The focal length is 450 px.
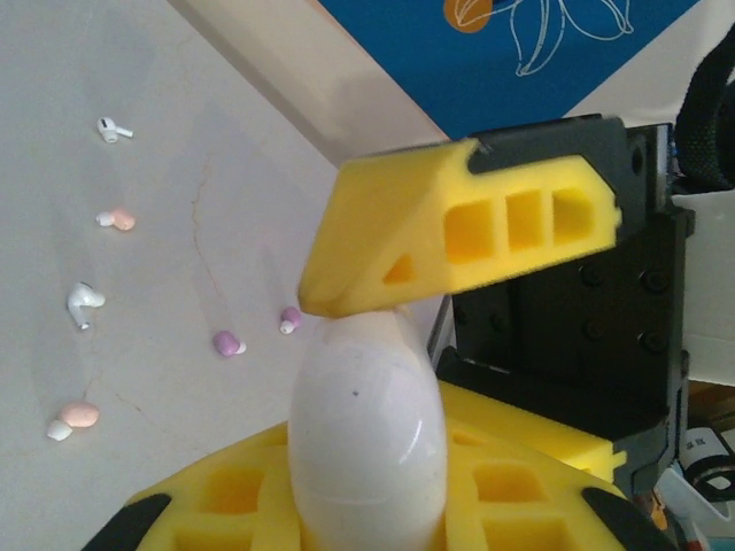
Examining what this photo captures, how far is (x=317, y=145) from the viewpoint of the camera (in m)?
0.74

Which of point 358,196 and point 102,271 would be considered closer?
point 358,196

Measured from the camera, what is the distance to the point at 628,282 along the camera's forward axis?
11.4 centimetres

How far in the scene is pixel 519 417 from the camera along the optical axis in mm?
118

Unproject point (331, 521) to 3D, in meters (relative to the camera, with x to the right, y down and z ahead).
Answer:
(-0.004, 0.030, 0.054)

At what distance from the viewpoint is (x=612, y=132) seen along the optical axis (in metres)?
0.09

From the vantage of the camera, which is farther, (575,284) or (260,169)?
(260,169)

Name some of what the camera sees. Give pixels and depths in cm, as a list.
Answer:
- white charging case (365,436): 5.5 cm

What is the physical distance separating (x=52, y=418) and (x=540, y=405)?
0.29 m

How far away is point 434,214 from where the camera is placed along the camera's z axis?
77 mm

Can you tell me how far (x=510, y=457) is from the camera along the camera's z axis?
0.225 feet

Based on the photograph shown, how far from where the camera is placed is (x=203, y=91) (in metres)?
0.56

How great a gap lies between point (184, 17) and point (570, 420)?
0.71 metres

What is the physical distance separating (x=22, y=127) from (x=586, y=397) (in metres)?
0.45

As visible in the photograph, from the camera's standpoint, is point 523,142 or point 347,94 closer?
point 523,142

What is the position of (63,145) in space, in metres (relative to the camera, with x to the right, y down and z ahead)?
(-0.262, -0.112, 0.384)

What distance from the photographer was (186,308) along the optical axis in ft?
1.23

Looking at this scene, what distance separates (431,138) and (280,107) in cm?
24.3
